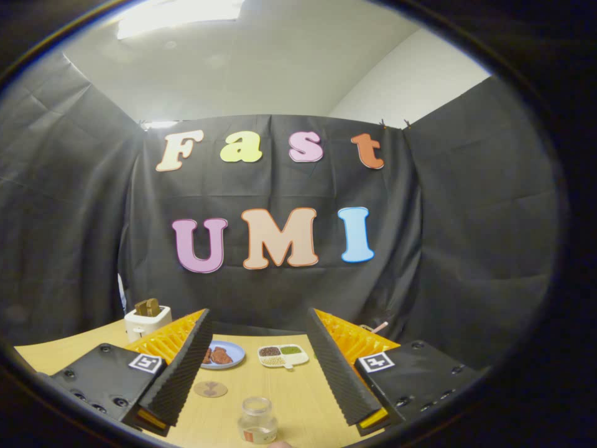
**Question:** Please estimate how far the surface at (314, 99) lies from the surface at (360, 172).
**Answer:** Looks like 181.1 cm.

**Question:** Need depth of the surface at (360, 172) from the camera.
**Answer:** I'd say 102.5 cm.

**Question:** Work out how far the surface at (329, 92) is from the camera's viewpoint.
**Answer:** It's about 196.8 cm away.

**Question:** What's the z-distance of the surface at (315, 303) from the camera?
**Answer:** Approximately 86.3 cm.

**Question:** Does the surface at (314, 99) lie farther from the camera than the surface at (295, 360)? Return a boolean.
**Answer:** true

